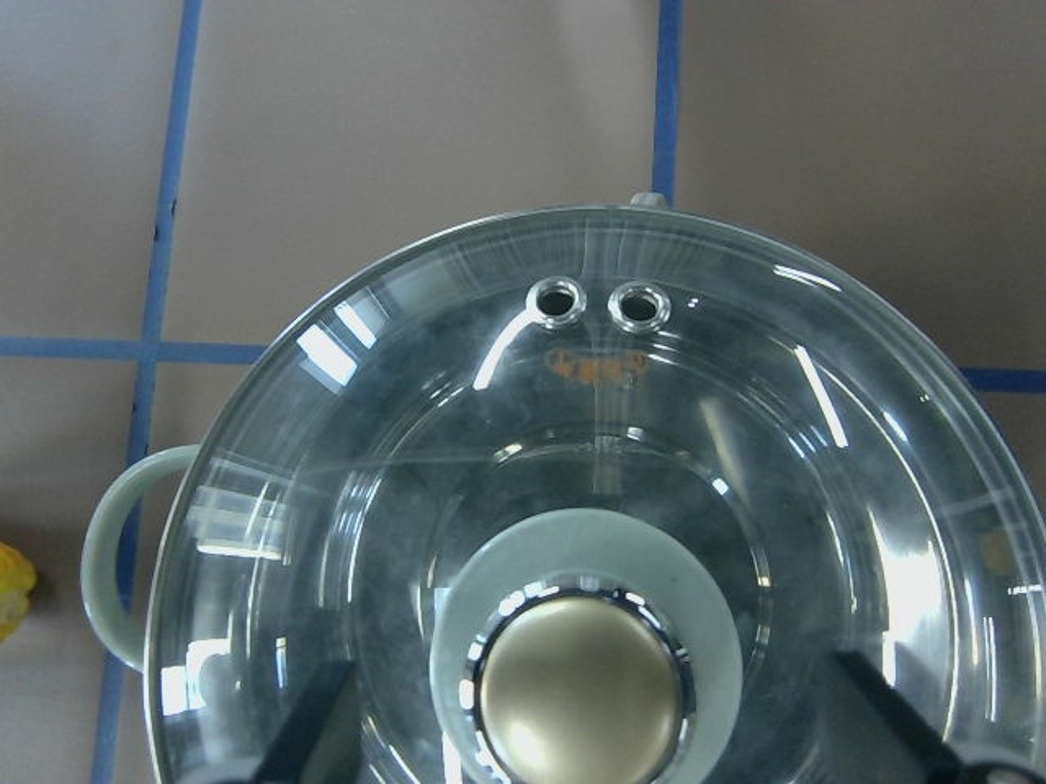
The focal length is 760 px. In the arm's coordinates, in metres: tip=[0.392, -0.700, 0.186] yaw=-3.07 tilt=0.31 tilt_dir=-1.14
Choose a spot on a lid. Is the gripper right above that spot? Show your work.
Lid: pixel (633, 366)
Where the gripper would land: (583, 670)
Error right in the image ~ 0.014 m
Error up in the image ~ 0.073 m
Image right, in the arm's axes = (cos(yaw), sin(yaw)) = (cos(-3.07), sin(-3.07)) = (-0.997, -0.072)
Image up, in the arm's axes = (-sin(yaw), cos(yaw)) = (0.072, -0.997)
Move = error right * image right + error up * image up = 0.014 * (-0.997, -0.072) + 0.073 * (0.072, -0.997) = (-0.009, -0.074) m
New position = tip + move = (0.392, -0.700) + (-0.009, -0.074) = (0.383, -0.774) m
Length of the move = sqrt((-0.009)**2 + (-0.074)**2) = 0.075 m
Lined up (within 0.02 m)? 0.075 >= 0.02, so no
